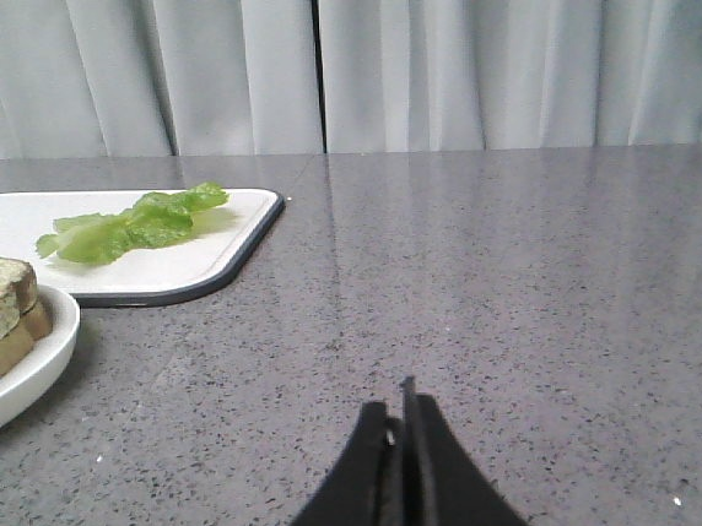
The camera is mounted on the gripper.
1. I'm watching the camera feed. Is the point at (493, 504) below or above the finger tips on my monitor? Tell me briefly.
The point at (493, 504) appears below the finger tips in the image.
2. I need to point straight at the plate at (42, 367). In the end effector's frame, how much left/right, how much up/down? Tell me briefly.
The gripper should go 160 mm left and 62 mm down.
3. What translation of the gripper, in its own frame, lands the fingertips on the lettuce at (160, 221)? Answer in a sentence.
The gripper should go 181 mm left, 50 mm down and 353 mm forward.
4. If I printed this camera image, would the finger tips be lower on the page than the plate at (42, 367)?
Yes.
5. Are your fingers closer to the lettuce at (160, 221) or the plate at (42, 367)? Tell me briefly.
Closest is the plate.
